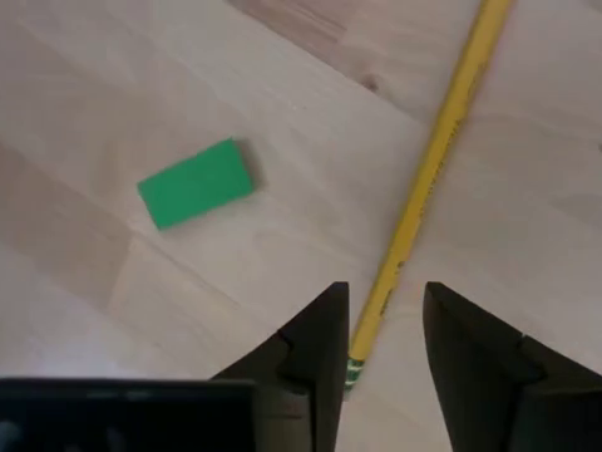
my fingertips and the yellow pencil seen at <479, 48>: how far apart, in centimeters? 7.5
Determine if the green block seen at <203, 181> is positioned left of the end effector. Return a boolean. true
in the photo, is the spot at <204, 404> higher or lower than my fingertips lower
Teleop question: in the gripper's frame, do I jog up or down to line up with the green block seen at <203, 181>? up
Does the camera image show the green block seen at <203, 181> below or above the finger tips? above
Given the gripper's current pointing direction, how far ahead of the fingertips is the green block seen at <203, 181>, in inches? 1.8
